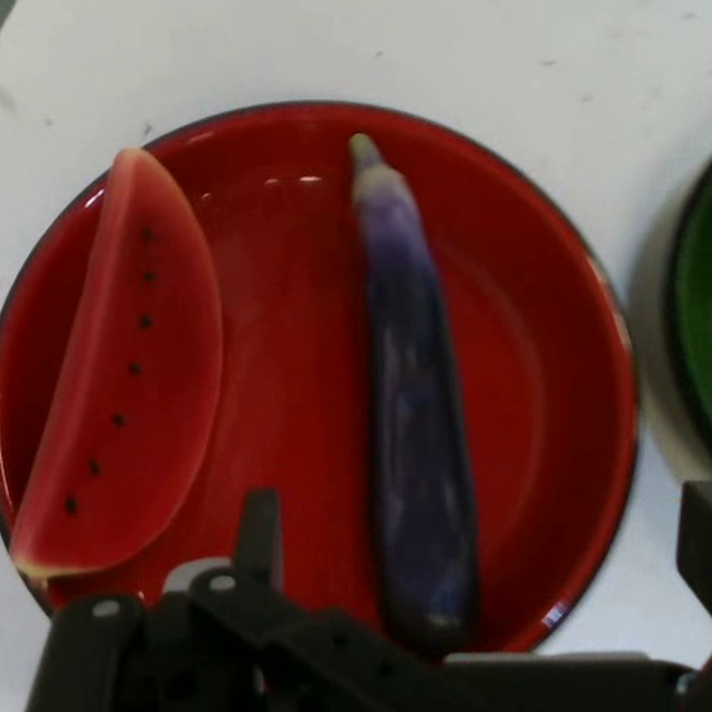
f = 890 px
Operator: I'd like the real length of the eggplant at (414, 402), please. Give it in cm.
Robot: It's about 18.4 centimeters long.
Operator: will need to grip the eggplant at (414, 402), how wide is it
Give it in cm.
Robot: Probably around 3.3 centimeters.
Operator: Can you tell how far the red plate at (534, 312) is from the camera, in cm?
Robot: It's about 35.9 centimeters away.
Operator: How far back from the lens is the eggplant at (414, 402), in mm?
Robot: 326 millimeters or so.
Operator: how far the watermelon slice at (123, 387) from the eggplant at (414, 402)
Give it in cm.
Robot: Just about 10.4 centimeters.
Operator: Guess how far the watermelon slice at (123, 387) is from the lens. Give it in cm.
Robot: About 30.7 centimeters.
